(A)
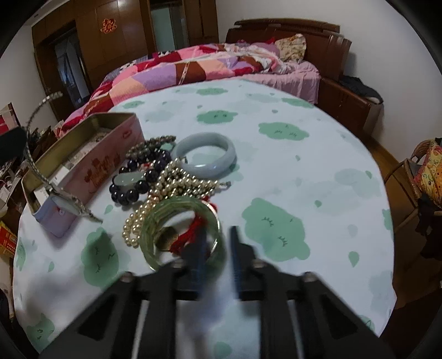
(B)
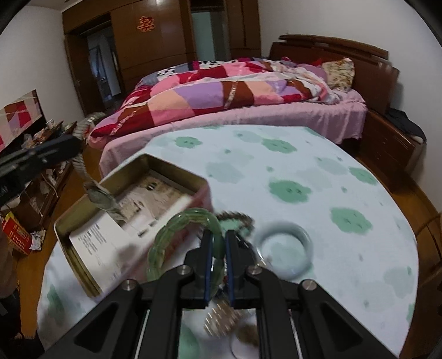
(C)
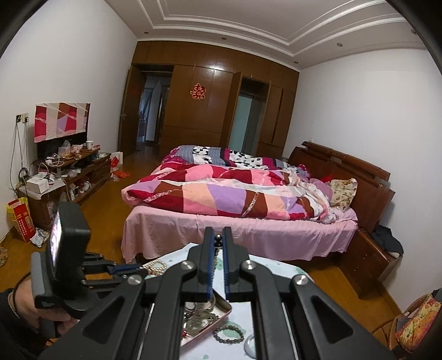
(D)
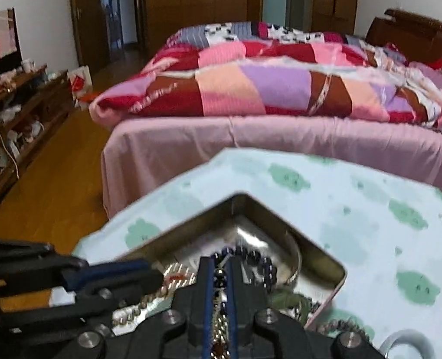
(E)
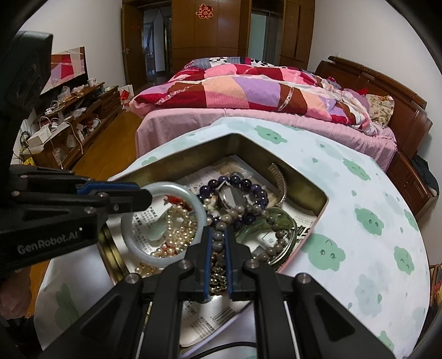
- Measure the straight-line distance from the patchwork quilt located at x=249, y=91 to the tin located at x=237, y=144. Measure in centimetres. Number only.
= 66.4
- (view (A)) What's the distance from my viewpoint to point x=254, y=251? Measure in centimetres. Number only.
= 9.6
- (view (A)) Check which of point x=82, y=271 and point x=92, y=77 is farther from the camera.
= point x=92, y=77
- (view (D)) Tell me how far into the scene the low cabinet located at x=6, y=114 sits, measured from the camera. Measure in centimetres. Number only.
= 120.7
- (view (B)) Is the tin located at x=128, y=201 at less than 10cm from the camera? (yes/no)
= No.
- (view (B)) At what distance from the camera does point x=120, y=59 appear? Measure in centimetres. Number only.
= 221.4
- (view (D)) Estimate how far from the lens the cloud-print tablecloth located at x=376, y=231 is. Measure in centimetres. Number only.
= 29.9
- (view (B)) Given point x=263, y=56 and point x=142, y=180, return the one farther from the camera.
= point x=263, y=56
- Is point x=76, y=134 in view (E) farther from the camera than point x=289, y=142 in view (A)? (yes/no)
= Yes.
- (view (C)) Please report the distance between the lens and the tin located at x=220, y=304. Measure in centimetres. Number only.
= 34.7
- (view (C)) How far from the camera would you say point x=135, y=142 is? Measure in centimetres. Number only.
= 377.7
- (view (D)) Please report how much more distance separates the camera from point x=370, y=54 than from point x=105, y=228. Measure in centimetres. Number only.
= 92.9
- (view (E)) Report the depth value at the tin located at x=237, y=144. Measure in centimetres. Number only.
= 22.5
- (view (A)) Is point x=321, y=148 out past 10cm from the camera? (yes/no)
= Yes.
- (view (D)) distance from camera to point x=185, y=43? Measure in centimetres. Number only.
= 150.7
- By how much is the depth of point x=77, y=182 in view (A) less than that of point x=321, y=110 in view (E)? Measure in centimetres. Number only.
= 63.4
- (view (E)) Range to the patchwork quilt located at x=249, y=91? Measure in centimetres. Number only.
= 72.4
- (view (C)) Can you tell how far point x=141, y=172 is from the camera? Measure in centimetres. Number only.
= 273.2
